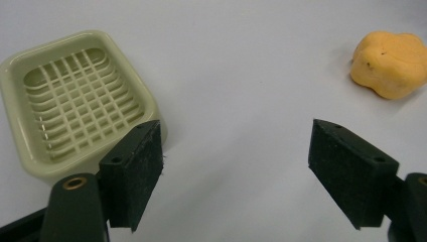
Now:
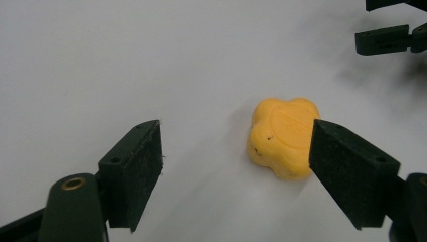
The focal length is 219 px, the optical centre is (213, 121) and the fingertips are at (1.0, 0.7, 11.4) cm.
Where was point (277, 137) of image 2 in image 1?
[389, 54]
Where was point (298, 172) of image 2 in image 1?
[409, 82]
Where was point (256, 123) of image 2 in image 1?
[364, 49]
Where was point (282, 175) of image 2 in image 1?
[388, 90]
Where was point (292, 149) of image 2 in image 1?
[404, 63]
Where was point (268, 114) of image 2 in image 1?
[379, 39]
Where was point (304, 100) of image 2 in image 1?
[411, 34]
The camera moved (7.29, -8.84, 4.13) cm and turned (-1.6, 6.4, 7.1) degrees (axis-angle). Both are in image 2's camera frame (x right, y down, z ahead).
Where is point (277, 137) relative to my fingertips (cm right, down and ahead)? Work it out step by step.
Match in image 1: (389, 54)
Lens distortion: small
With the camera's turn undone = (389, 54) rotated by (1.6, -6.4, -7.1) degrees = (344, 34)
Shift in y = 34 - 137 = -103 px
Pixels from centre = 34 - 121 = -87 px
Depth = (focal length * move down - pixels from centre * move ahead) / shift = (219 * (-8.84) - (-87) * 4.13) / (-103) = (-1935.96 - (-359.31)) / (-103) = -1576.65 / (-103) = 15.3 cm
Right of the camera = (x - centre x) * depth / focal length = (277 - 213) * 15.3 / 219 = 4.5 cm
Down from the camera = (y - centre y) * depth / focal length = (137 - 121) * 15.3 / 219 = 1.1 cm
Offset = (right, down, depth) - fingertips = (4.5, 1.1, 15.3) - (1.0, 0.7, 11.4) = (3.5, 0.4, 3.9) cm
Would closing now pinch that exact spot? no
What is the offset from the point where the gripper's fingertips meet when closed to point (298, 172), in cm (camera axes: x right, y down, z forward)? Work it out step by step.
Match in image 1: (409, 82)
Lens distortion: small
With the camera's turn undone = (409, 82) rotated by (1.6, -6.4, -7.1) degrees = (364, 59)
Shift in y = 59 - 172 = -113 px
Pixels from centre = 59 - 121 = -62 px
Depth = (focal length * move down - pixels from centre * move ahead) / shift = (219 * (-8.84) - (-62) * 4.13) / (-113) = (-1935.96 - (-256.06)) / (-113) = -1679.9 / (-113) = 14.9 cm
Right of the camera = (x - centre x) * depth / focal length = (298 - 213) * 14.9 / 219 = 5.8 cm
Down from the camera = (y - centre y) * depth / focal length = (172 - 121) * 14.9 / 219 = 3.5 cm
Offset = (right, down, depth) - fingertips = (5.8, 3.5, 14.9) - (1.0, 0.7, 11.4) = (4.8, 2.8, 3.5) cm
Would closing now pinch that exact spot? no
